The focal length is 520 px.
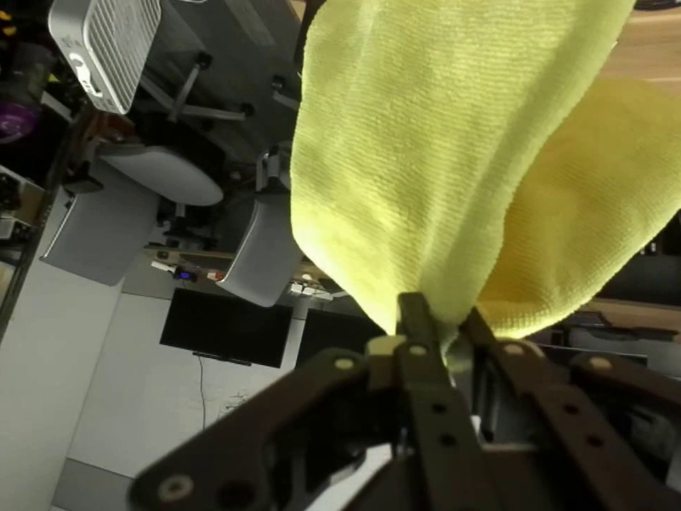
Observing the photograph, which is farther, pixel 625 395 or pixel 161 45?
pixel 161 45

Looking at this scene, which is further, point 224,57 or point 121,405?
point 121,405

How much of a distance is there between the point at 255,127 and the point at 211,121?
0.279 m

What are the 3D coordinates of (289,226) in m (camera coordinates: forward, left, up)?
(2.495, 0.247, 0.141)

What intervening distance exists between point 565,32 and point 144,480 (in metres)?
0.134

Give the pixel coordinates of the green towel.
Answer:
[409,156]

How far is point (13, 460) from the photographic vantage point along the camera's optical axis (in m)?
3.601

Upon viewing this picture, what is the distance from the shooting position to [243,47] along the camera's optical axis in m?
2.457

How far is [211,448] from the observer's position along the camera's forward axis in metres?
0.092

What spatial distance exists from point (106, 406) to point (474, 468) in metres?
4.394

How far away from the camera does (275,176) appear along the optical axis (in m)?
2.287

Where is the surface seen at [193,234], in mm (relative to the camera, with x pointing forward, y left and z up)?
(3491, 987, 141)

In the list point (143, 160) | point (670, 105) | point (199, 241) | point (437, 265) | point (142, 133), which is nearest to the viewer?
point (437, 265)

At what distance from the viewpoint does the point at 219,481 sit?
0.084 metres

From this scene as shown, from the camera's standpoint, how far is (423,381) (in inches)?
4.37

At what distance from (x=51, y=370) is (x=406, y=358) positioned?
4220 mm

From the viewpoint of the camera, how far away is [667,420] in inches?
4.06

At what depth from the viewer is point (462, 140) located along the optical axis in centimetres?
14.9
